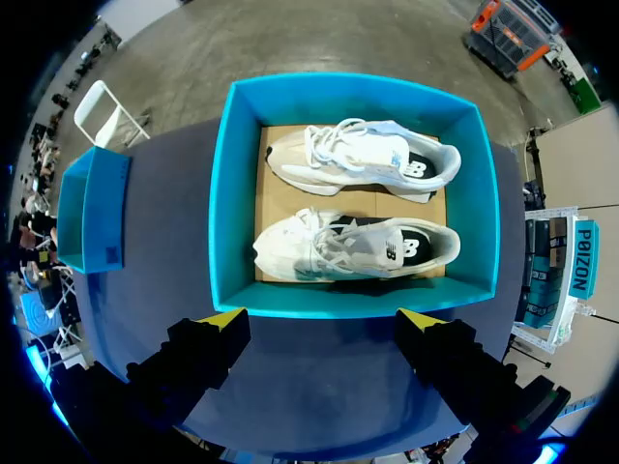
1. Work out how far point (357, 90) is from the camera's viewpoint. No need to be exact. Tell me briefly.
0.23 meters from the camera.
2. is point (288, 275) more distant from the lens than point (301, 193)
No.
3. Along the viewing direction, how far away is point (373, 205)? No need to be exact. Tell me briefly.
0.34 meters, roughly.
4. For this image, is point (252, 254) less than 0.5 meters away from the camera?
Yes.
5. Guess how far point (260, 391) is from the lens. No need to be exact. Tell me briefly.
The camera is 0.34 meters from point (260, 391).
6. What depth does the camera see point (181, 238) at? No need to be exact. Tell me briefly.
Point (181, 238) sits about 0.34 meters away.
